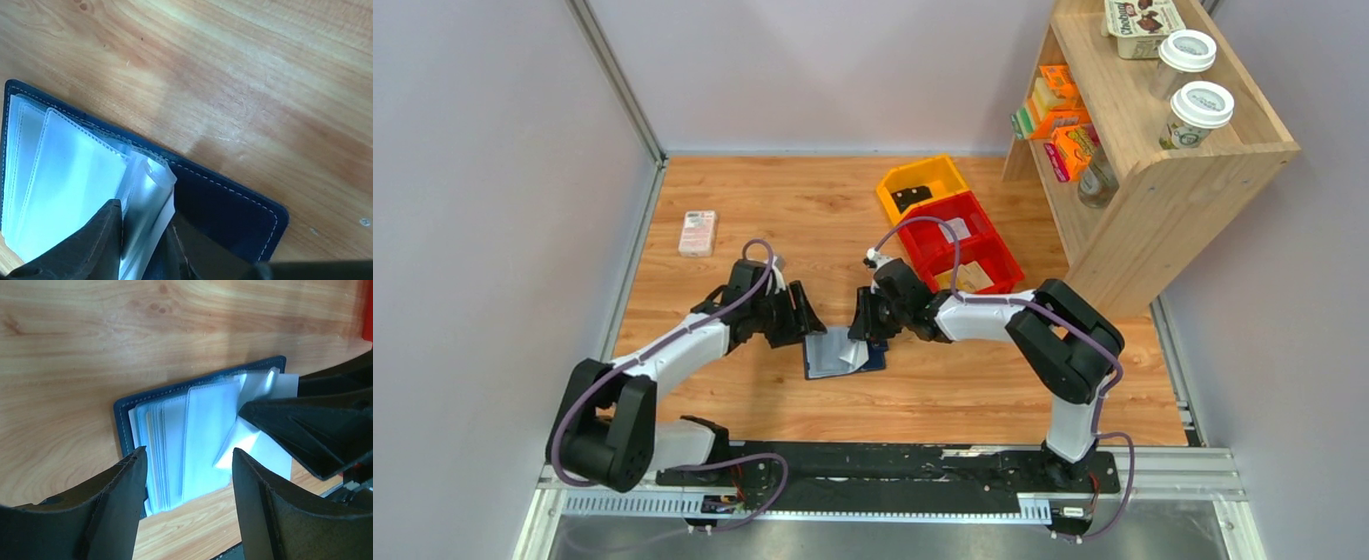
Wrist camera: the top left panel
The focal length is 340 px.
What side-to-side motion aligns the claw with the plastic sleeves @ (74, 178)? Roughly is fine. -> The lateral shift required before the jaws line up with the plastic sleeves @ (74, 178) is 29 mm left.
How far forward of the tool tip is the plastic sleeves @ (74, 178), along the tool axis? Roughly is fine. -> The forward offset of the plastic sleeves @ (74, 178) from the gripper's fingertips along the tool axis is 23 mm.
